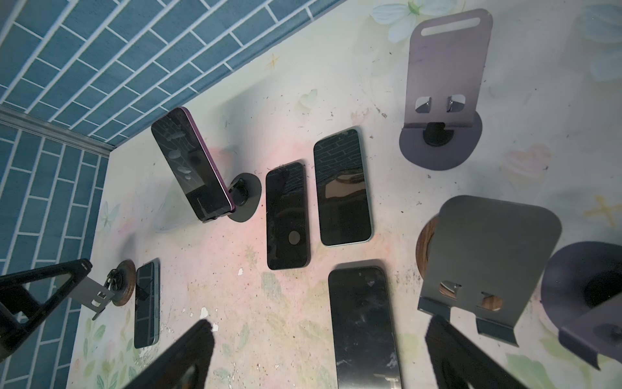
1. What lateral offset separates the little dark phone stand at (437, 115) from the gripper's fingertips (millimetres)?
Right by 118 mm
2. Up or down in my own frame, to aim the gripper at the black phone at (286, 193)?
Down
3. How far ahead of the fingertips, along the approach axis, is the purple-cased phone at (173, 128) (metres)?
0.25 m
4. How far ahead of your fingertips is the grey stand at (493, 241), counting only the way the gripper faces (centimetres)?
7 cm
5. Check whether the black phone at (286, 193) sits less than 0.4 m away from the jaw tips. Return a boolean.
True
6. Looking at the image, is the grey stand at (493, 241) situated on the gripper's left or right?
Right
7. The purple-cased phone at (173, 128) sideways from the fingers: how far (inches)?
Left by 8 in
